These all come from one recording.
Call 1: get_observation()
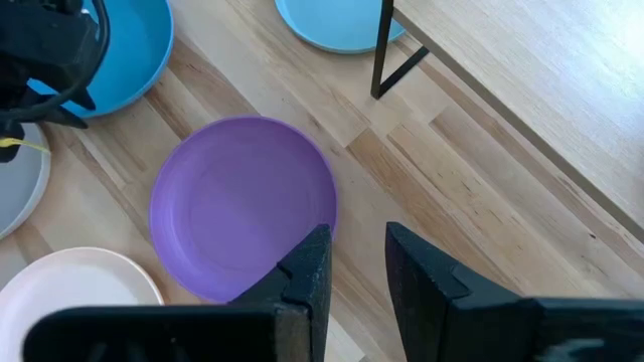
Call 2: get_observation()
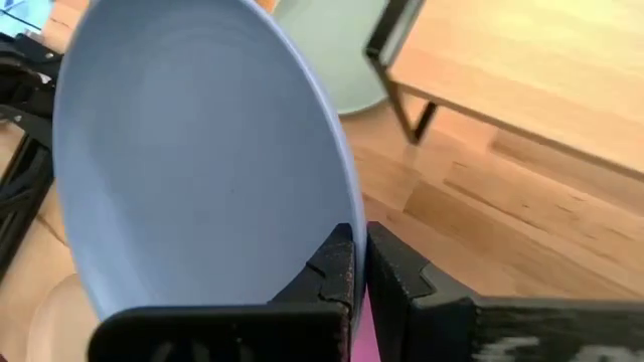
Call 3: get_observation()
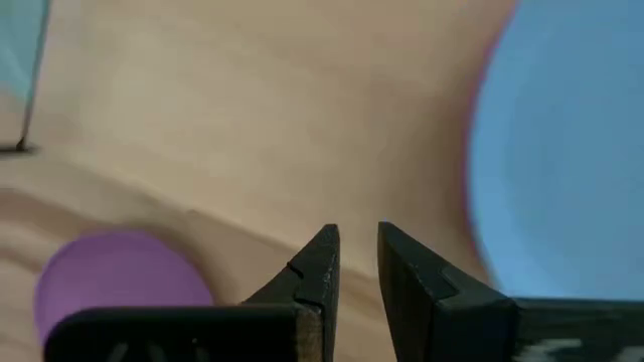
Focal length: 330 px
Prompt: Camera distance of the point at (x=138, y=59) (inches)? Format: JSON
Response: {"result_in": 6.3}

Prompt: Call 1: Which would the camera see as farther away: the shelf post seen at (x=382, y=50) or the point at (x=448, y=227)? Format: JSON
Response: {"result": "point at (x=448, y=227)"}

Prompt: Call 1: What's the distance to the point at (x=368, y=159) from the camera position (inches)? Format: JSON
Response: {"result_in": 14.6}

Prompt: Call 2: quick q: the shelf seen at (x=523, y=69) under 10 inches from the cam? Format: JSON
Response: {"result": true}

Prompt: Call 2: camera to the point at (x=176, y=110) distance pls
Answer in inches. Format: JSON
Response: {"result_in": 6.3}

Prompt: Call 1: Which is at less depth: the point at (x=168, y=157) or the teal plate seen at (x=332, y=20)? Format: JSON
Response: {"result": "point at (x=168, y=157)"}

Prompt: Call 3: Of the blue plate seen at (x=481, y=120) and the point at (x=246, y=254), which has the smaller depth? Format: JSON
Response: {"result": "blue plate seen at (x=481, y=120)"}

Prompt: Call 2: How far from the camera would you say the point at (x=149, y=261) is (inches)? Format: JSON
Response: {"result_in": 7.3}

